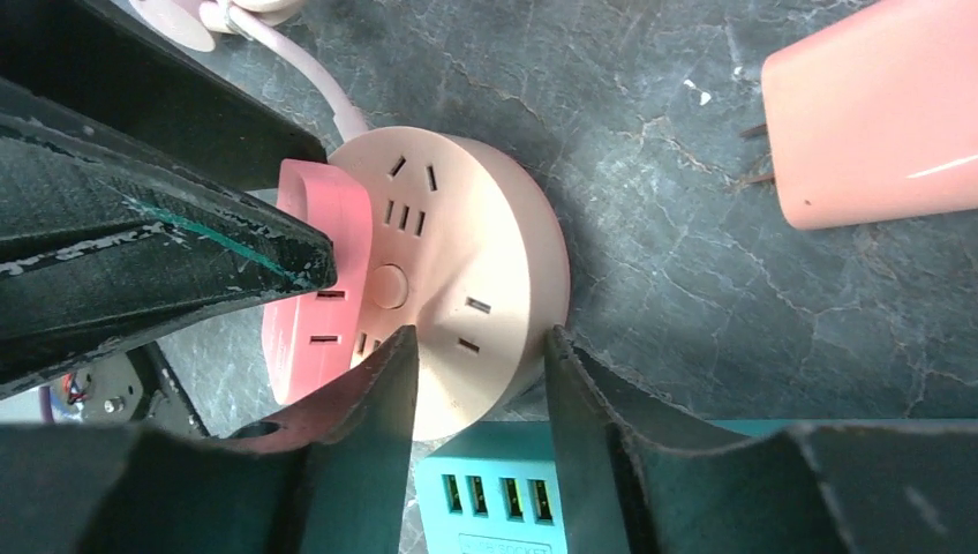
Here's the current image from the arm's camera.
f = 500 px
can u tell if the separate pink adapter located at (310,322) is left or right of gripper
left
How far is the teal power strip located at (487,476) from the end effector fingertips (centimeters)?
approx. 4.3 centimeters
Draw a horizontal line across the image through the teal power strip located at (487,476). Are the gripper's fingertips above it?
yes
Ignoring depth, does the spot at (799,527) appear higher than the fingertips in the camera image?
no
